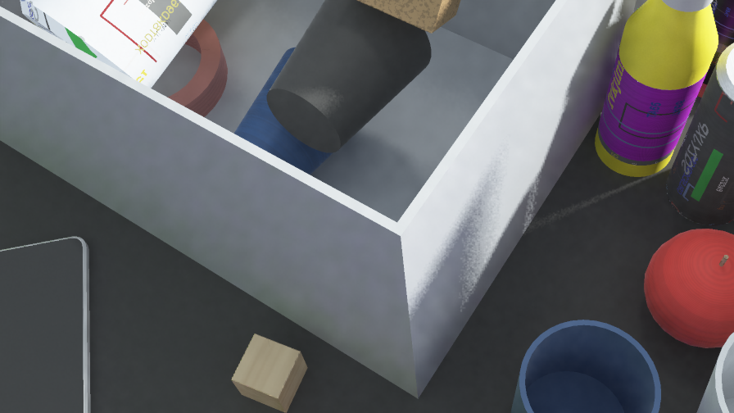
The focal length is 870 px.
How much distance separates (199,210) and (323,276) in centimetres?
8.8

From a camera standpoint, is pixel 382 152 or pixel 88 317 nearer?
pixel 88 317

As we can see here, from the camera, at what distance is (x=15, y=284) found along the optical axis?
58.2 cm

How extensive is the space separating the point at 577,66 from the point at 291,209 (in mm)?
191

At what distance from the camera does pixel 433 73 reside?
646 millimetres

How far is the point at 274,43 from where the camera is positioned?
0.672m

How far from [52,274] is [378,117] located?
0.824 feet

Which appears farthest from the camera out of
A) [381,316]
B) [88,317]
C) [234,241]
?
[88,317]

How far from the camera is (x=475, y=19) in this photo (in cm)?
63.4

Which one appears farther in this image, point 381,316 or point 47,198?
point 47,198

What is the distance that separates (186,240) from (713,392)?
32.3 centimetres

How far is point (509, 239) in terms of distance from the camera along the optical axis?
0.546m

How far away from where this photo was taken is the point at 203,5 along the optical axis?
51.9 cm

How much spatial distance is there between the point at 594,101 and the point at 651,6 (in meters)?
0.100

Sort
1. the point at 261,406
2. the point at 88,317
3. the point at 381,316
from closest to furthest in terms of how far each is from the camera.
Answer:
the point at 381,316 < the point at 261,406 < the point at 88,317

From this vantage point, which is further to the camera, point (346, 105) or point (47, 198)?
point (47, 198)

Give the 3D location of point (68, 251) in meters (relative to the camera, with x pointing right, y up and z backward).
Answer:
(-0.204, -0.031, -0.592)

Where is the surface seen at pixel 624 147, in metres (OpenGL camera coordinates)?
(0.169, 0.038, -0.568)

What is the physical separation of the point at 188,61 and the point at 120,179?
0.558ft

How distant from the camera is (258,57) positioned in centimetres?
66.7

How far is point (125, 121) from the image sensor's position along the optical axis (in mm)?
430

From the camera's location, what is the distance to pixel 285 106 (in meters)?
0.510

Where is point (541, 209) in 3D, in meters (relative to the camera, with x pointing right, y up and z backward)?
(0.119, -0.002, -0.586)
